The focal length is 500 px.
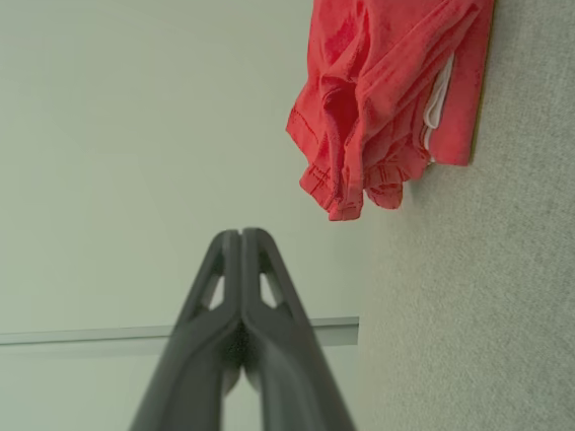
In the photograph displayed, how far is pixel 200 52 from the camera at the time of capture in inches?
25.81

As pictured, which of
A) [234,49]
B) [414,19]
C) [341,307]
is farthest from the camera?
[341,307]

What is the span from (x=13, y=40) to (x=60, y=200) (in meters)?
0.242

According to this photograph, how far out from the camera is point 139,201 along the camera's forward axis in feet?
2.467

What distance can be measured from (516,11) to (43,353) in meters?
0.902

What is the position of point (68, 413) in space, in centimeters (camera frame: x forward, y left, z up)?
(95.1, 43.3, -39.3)

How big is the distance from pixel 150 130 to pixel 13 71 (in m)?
0.198

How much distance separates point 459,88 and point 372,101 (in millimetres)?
42

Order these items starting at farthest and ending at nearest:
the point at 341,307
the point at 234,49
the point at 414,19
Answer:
the point at 341,307 → the point at 234,49 → the point at 414,19

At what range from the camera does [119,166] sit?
2.358 feet

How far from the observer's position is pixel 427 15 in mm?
225

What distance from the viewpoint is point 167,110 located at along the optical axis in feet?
2.275

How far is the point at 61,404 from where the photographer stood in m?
0.934

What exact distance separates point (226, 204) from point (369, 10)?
57.4cm

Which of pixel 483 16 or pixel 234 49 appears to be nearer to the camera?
pixel 483 16

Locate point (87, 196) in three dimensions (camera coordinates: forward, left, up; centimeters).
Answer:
(73.3, 30.4, 2.9)

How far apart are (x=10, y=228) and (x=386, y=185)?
0.656 m

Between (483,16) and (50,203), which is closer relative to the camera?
(483,16)

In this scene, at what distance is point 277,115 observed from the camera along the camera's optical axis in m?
0.718

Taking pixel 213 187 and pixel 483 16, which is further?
pixel 213 187

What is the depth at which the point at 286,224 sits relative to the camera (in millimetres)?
811

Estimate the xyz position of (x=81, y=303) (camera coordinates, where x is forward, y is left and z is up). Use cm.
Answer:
(84.3, 36.0, -15.6)

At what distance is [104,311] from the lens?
2.810 feet
